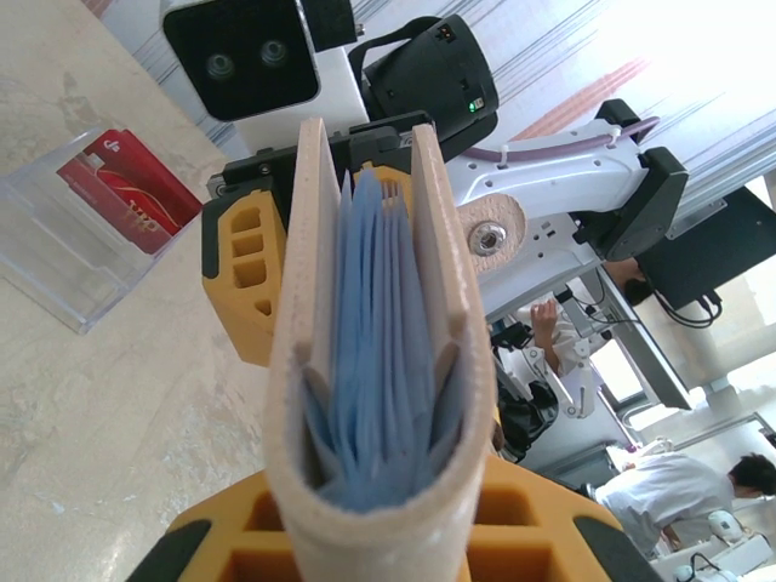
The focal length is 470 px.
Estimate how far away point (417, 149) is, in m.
0.082
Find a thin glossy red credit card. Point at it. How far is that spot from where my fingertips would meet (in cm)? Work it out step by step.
Where the fingertips would meet: pixel (387, 460), depth ~ 9.4 cm
Thin glossy red credit card: pixel (119, 178), depth ~ 37.3 cm
Forward = object depth - fingertip depth = 37.3 - 9.4 = 27.9 cm
Right of the fingertips ~ -21.0 cm
Down from the fingertips ~ -12.1 cm
Total distance = sqrt(forward**2 + right**2 + down**2) = sqrt(27.9**2 + (-21.0)**2 + (-12.1)**2) = 37.0 cm
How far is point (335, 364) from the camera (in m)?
0.062
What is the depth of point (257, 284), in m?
0.153
